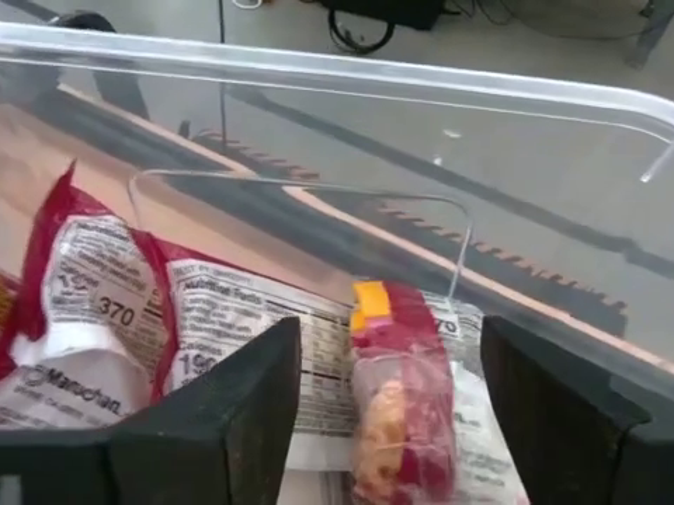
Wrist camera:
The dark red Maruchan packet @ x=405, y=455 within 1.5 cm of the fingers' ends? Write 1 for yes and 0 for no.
0
